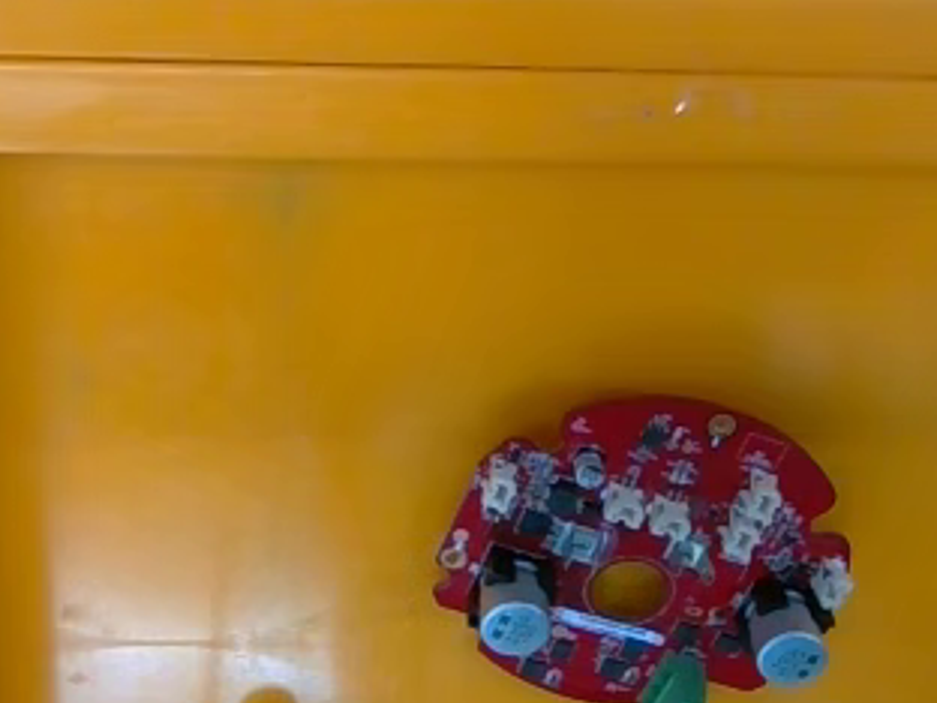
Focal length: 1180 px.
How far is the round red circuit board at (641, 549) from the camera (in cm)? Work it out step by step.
Physical span ~ 8.5 cm
Edge pixels: (443, 577), (809, 527)
Span in pixels = sqrt((809 - 443)**2 + (577 - 527)**2) = 369 px
Distance from the camera = focal length * physical span / span in pixels = 1180 * 8.5 / 369 = 27.2 cm
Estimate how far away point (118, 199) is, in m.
0.254
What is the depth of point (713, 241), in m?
0.260
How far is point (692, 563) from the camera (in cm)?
26.9
